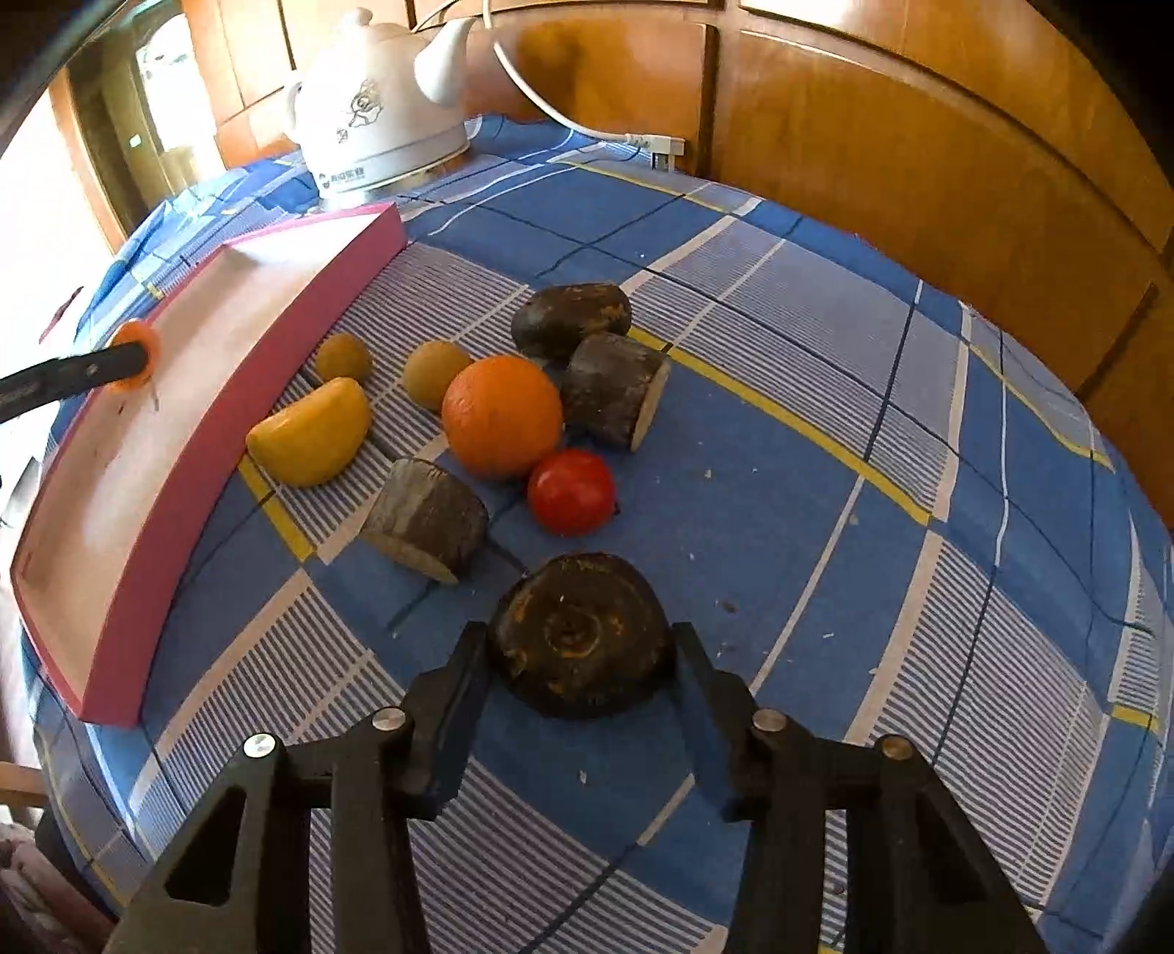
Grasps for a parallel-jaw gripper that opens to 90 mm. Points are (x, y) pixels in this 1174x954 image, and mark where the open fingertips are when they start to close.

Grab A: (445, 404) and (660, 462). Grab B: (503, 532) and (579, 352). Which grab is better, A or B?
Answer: A

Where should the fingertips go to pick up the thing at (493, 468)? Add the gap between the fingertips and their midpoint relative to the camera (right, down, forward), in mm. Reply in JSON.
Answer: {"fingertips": [[431, 446], [689, 419]], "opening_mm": 90, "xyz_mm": [-6, -28, 150]}

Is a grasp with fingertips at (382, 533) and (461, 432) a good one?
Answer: No

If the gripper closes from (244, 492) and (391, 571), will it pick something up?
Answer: No

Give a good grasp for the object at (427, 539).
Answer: [[364, 485], [523, 594]]

